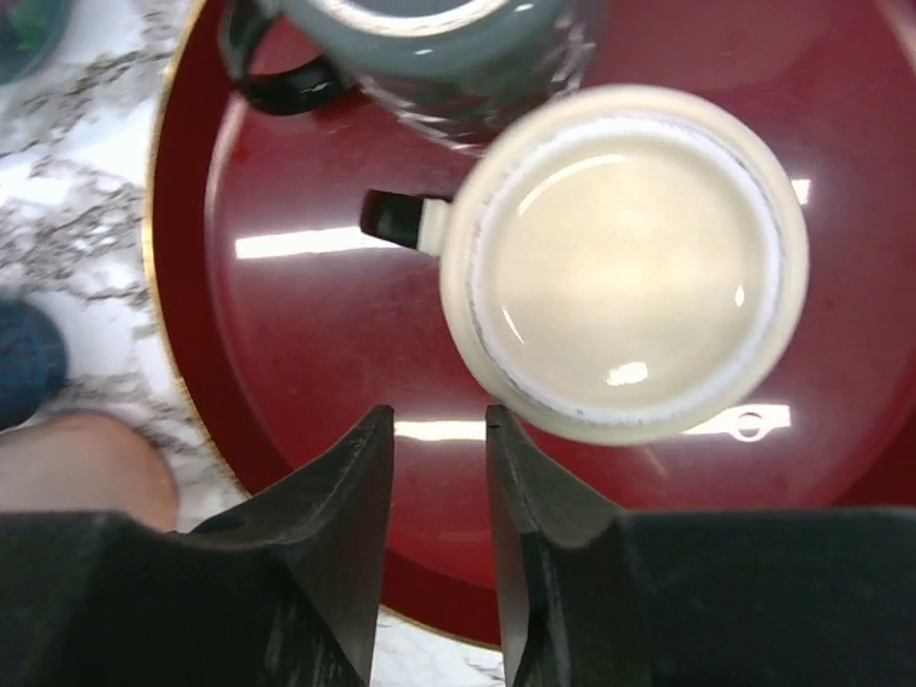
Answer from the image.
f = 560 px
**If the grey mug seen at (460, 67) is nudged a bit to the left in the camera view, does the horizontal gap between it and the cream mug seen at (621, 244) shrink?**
no

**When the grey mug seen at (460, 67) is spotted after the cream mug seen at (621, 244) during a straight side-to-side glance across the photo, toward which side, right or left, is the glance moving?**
left

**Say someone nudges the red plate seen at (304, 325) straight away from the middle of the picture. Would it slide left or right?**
left

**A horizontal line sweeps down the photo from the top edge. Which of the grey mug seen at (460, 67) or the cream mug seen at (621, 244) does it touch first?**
the grey mug

